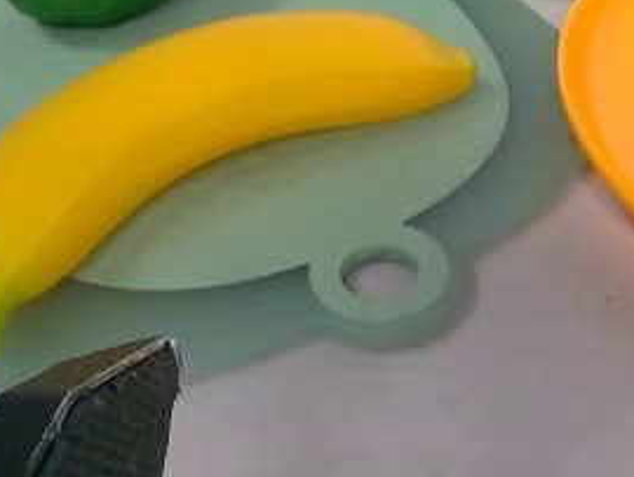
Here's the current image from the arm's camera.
> The surface at 599,461 and the surface at 43,135: how much farther off is the second one (centimeters)?
Approx. 4.0 cm.
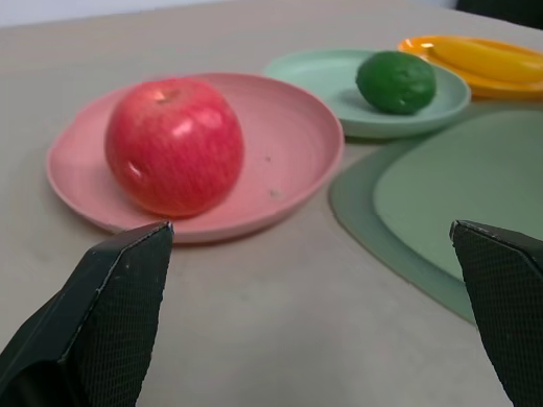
> The surface at 524,298 and the surface at 123,199: how much farther off is the second one (centimeters)?
Approx. 17.7 cm.
